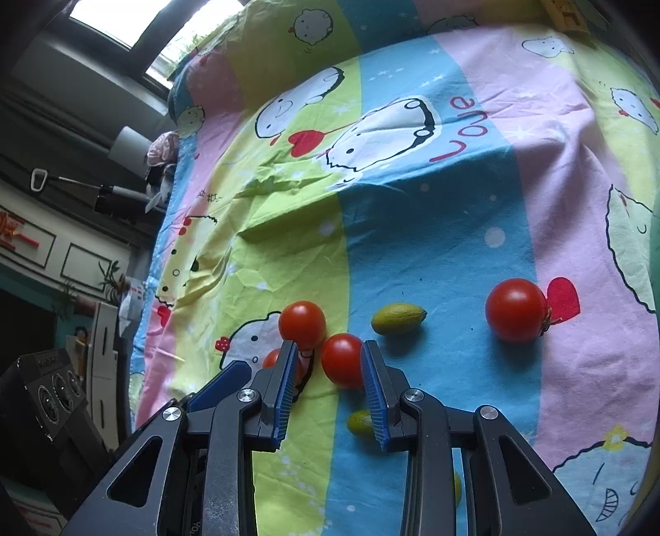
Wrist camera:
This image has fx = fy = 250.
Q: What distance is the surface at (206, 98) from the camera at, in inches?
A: ~15.5 inches
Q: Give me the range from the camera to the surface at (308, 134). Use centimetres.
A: ~24.5 centimetres
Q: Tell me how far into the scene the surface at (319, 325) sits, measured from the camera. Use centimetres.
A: ~15.8 centimetres
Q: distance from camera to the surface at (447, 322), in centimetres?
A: ~12.9 centimetres
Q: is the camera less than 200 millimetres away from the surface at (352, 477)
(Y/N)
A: Y
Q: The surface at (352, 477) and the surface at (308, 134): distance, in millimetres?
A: ~310 millimetres
